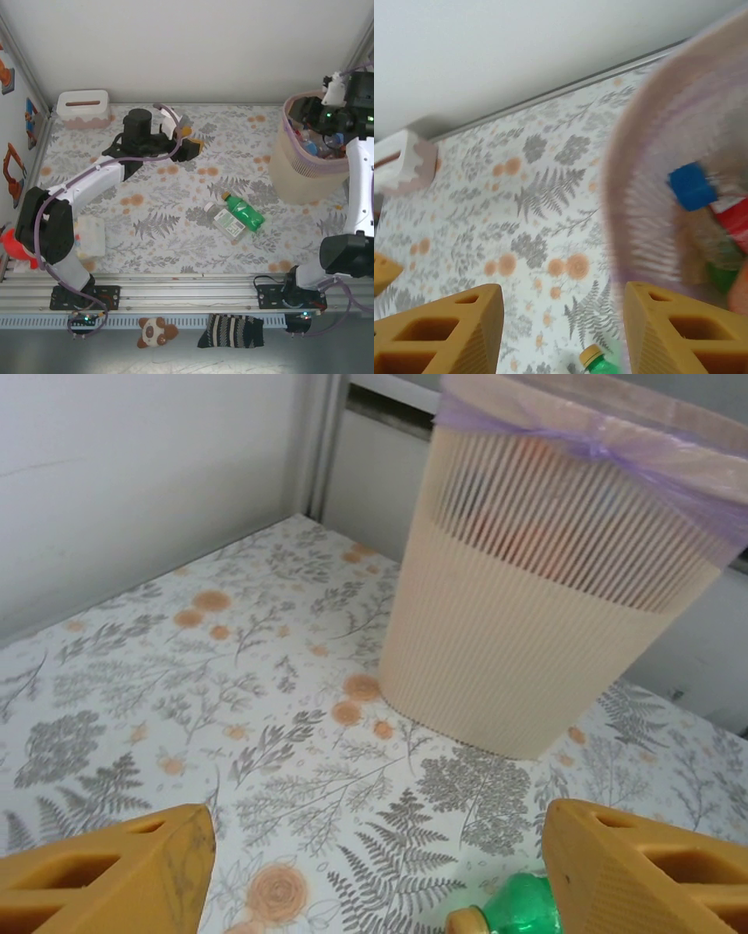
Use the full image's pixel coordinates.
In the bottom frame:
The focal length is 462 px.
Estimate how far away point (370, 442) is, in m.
0.73
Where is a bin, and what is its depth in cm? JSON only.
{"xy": [551, 596], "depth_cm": 32.5}
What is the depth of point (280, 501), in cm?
77.6
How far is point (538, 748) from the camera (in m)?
0.44
